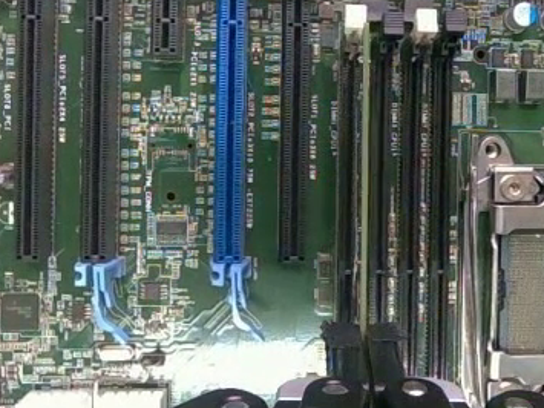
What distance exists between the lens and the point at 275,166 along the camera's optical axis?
0.657ft

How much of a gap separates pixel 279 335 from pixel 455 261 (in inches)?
2.51

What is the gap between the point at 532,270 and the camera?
0.199 metres

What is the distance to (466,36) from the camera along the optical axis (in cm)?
19.5

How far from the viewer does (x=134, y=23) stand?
198 mm

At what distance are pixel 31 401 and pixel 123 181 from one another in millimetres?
74

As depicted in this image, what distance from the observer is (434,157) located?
19.7cm

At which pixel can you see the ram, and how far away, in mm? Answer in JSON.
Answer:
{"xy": [363, 177], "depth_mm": 198}

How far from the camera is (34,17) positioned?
0.193 meters

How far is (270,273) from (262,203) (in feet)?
0.077

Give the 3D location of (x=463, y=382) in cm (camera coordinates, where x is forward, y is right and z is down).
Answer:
(20.3, 6.5, 6.0)

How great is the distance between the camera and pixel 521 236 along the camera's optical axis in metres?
0.197

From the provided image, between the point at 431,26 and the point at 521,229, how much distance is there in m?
0.075

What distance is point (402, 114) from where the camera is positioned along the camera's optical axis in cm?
19.6

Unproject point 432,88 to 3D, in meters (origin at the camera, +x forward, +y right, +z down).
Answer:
(0.195, 0.054, -0.038)
